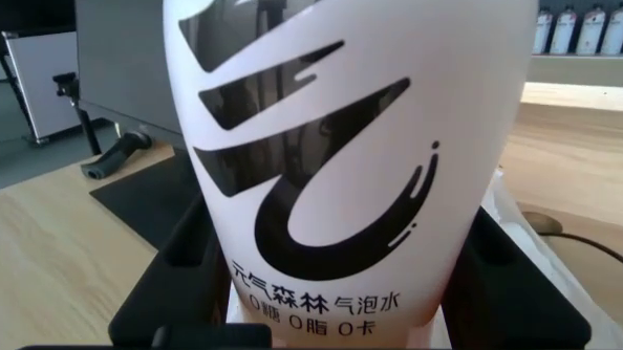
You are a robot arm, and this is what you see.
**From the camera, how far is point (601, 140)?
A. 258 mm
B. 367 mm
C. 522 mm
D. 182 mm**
B

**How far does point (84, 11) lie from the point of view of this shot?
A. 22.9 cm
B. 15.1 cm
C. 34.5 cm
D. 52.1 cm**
D

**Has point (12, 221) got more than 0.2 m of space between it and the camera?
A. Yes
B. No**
A

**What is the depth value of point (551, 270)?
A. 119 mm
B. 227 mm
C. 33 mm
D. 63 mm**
B

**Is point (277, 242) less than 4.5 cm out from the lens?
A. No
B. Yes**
A

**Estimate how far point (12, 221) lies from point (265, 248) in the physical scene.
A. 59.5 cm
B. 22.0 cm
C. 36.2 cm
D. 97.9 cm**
A

